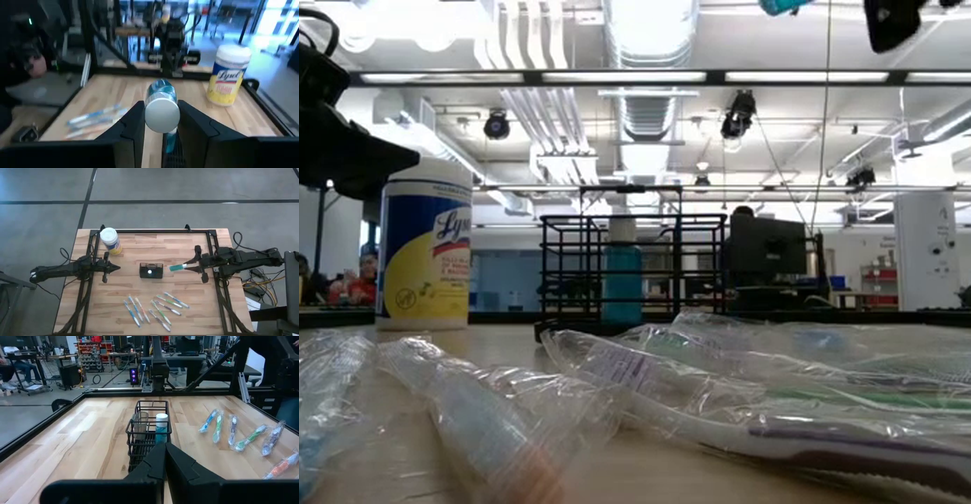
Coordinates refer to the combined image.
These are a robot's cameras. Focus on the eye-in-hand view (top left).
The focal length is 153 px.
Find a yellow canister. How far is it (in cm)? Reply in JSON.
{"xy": [228, 75], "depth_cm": 51.4}
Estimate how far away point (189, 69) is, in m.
0.821
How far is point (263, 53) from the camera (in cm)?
335.6
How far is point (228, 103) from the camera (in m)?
0.569
